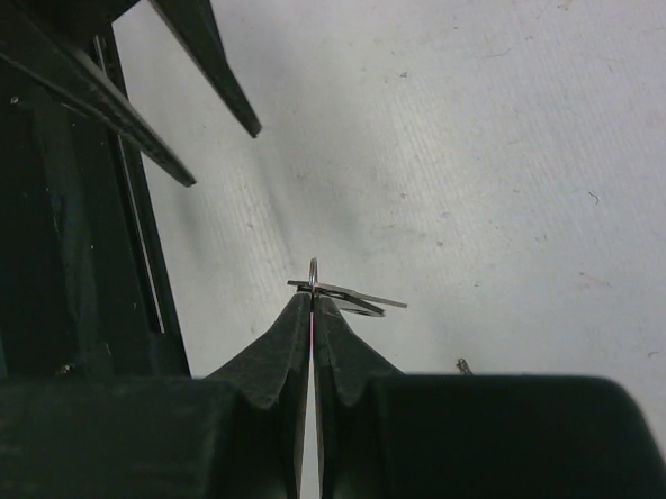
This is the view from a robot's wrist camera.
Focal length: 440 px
<question>So how far away from us is the spot at pixel (240, 34) in this picture?</question>
<answer>363 millimeters from the camera.</answer>
<question>How far is the spot at pixel (502, 132) from where the picture was taken?</question>
<answer>The spot at pixel (502, 132) sits about 322 millimeters away.</answer>
<question>The spot at pixel (586, 460) is less than 20 millimeters from camera, true? Write 1 for yes and 0 for no.</question>
<answer>0</answer>
<question>Can you tell how far the spot at pixel (658, 97) is from the camera?</question>
<answer>Estimated at 309 millimeters.</answer>
<question>Can you tell how far the spot at pixel (50, 80) is from the camera?</question>
<answer>Estimated at 137 millimeters.</answer>
<question>Determine whether the spot at pixel (416, 42) is located at a distance greater than 400 millimeters from the camera. Write 1 for yes and 0 for no.</question>
<answer>0</answer>
